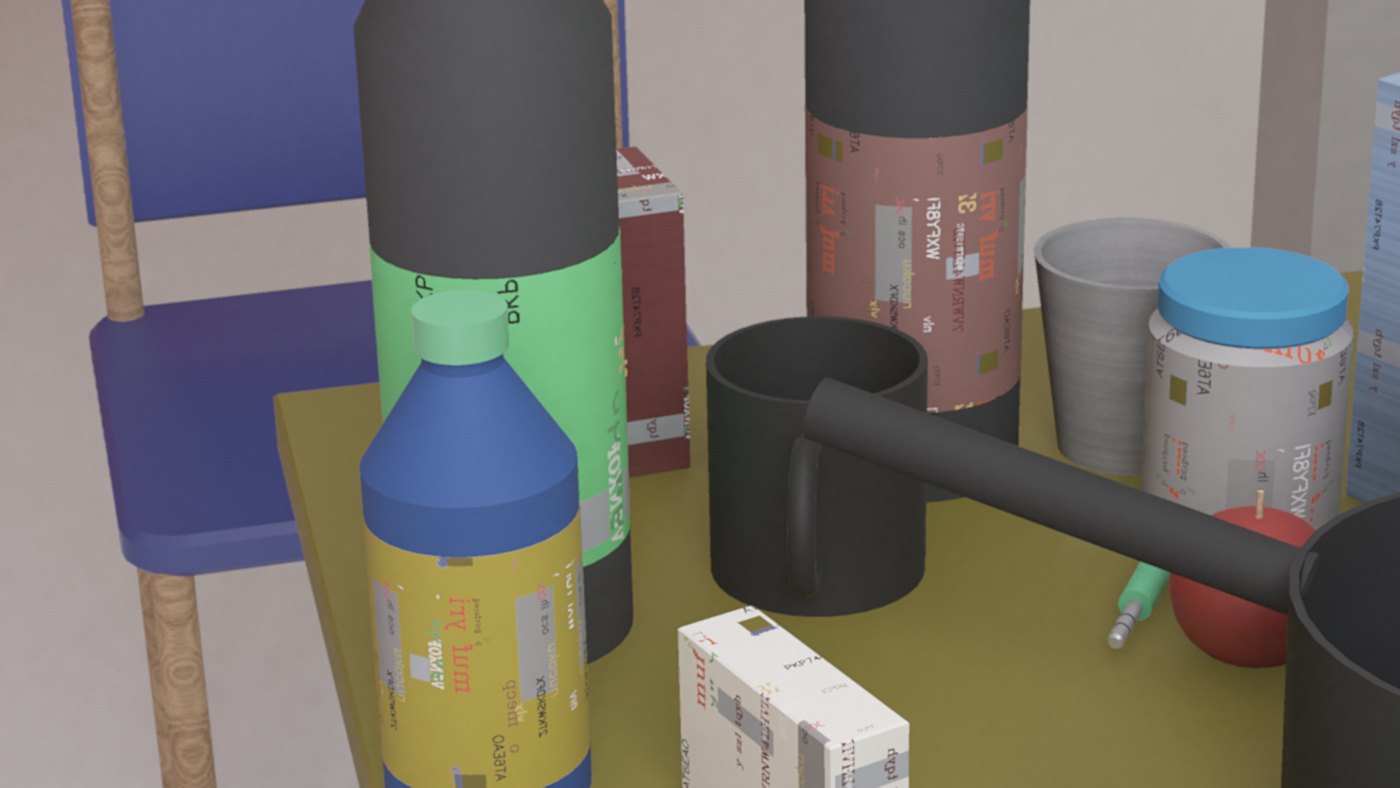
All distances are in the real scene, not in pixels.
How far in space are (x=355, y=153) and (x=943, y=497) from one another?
1100 mm

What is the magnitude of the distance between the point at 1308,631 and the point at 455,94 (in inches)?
12.72

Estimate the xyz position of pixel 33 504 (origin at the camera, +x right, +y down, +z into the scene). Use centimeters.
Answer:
(-68.9, 11.4, 290.6)

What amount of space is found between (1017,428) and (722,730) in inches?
12.05

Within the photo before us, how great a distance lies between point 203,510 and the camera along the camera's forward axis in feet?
6.037

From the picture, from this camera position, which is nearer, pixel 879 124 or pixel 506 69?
pixel 506 69

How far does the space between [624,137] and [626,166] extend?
41.60 inches

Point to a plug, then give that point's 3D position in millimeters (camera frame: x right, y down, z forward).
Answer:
(1137,601), at (161, 77, 1036)

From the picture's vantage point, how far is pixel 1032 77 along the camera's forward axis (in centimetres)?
414.6

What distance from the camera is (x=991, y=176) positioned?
3.572ft

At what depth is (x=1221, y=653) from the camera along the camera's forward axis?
992 millimetres

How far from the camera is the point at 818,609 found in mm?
1048

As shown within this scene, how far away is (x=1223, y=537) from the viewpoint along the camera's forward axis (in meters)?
0.889

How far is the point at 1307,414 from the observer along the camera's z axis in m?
1.057

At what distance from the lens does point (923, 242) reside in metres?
1.090

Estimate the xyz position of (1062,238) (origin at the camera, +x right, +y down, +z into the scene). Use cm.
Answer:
(15.1, -6.5, 117.1)

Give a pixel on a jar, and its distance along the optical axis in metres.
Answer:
[1248,383], 1.049 metres

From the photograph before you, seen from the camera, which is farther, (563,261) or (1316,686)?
(563,261)
